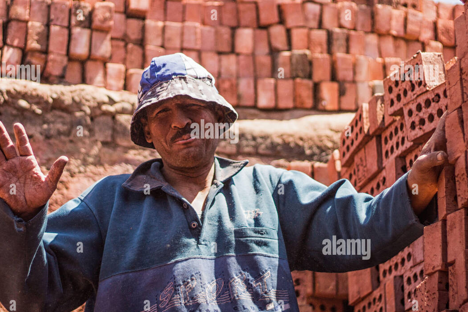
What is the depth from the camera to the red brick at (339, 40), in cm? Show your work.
Edges: (338, 28), (338, 52)
Real size parallel to the image plane ≈ 27.1 cm
Size in the image = 52 - 28 = 24 px
Focal length ≈ 720 px
Depth = focal length × real size / size in the image = 720 × 27.1 / 24 = 813.0 cm
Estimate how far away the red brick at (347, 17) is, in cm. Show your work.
Edges: (348, 1), (348, 28)
Real size parallel to the image plane ≈ 30.2 cm
Size in the image = 28 - 1 = 27 px
Depth = focal length × real size / size in the image = 720 × 30.2 / 27 = 805.3 cm
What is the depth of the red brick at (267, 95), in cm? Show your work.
Edges: (266, 77), (266, 109)
Real size parallel to the image plane ≈ 32.5 cm
Size in the image = 109 - 77 = 32 px
Depth = focal length × real size / size in the image = 720 × 32.5 / 32 = 731.2 cm
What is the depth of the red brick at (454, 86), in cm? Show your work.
Edges: (452, 64), (456, 108)
Real size parallel to the image plane ≈ 19.0 cm
Size in the image = √((456 - 452)² + (108 - 64)²) = 44 px
Depth = focal length × real size / size in the image = 720 × 19.0 / 44 = 310.9 cm
